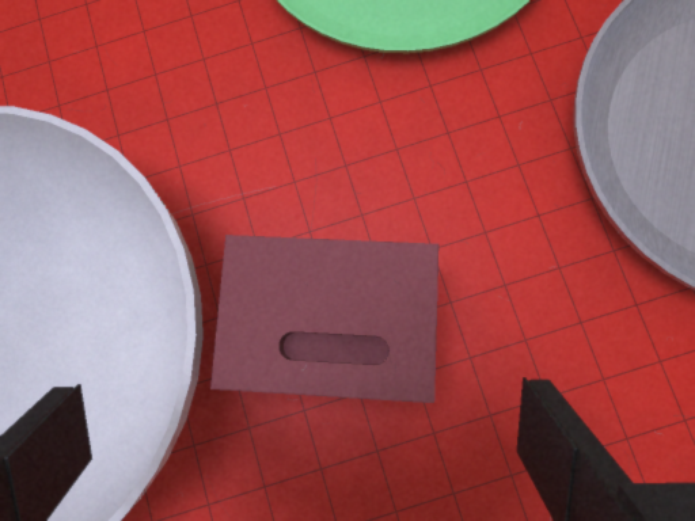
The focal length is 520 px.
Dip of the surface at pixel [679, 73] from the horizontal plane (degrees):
0
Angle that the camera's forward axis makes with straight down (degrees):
10
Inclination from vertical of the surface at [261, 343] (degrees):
90
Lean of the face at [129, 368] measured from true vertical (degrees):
78
